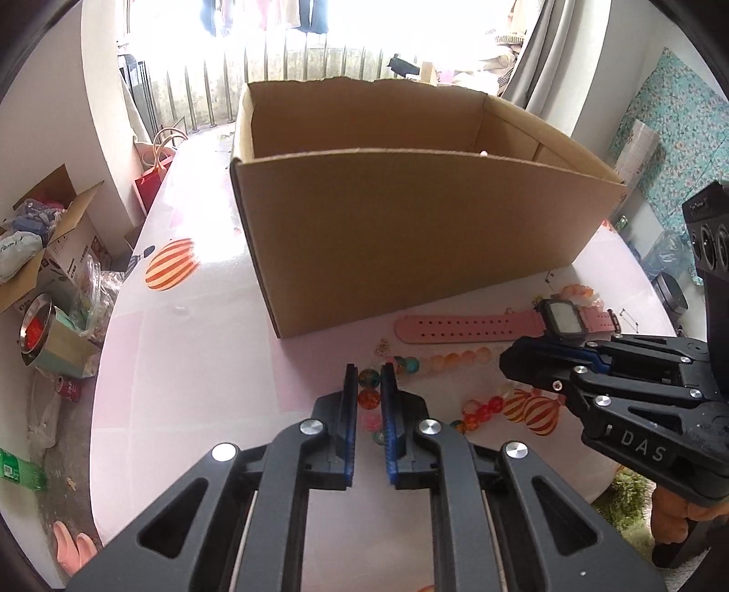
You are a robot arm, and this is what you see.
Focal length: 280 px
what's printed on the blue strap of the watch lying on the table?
the watch strap is actually pink, not blue, and i can't see any printing on it.

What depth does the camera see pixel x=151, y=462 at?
Roughly 4.6 inches.

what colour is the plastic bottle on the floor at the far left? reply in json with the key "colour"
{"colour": "green"}

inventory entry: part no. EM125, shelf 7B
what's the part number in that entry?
the part number is EM125.

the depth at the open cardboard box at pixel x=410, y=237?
Roughly 5.3 inches.

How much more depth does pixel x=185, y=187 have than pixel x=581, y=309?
Roughly 2.7 inches.

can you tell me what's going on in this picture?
a gripper is reaching over a pale table with a big box, a watch and some beaded jewellery on it, while a second gripper held in someone's hand comes in from the right.

